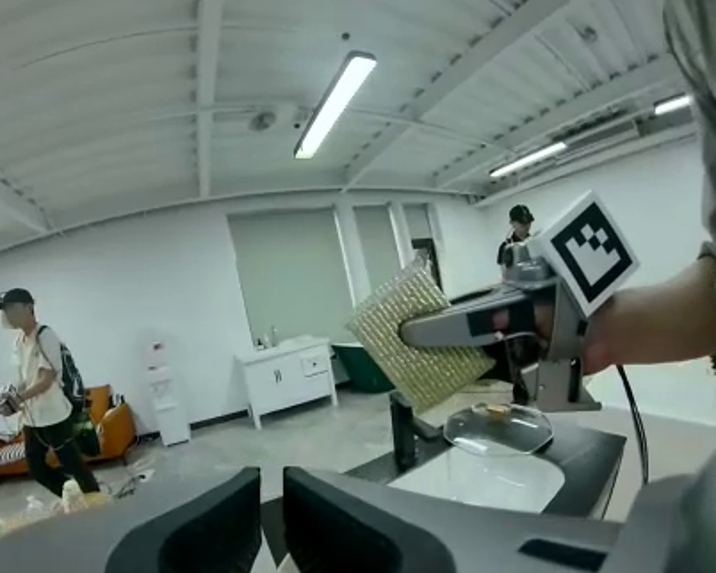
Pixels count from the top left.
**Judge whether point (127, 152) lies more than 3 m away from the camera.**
nope

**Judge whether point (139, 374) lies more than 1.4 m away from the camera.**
yep

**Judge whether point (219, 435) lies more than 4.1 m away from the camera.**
nope

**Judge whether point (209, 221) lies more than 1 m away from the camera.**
yep

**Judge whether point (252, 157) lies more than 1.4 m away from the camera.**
yep

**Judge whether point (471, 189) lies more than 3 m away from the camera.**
yep

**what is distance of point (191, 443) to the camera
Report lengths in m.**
Approximately 2.07 m.

